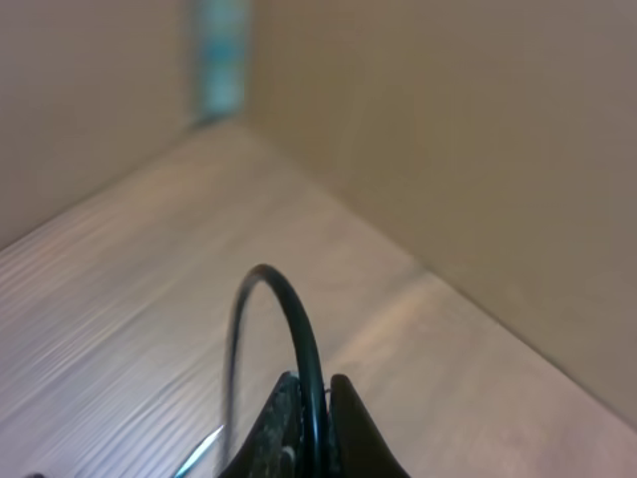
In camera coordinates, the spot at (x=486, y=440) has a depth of 19 inches.
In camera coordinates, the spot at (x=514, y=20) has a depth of 14 inches.
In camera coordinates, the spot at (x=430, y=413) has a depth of 20 inches.
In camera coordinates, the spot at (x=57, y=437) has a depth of 17 inches.
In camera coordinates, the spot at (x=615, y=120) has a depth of 14 inches.
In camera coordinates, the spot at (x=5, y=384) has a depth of 17 inches.
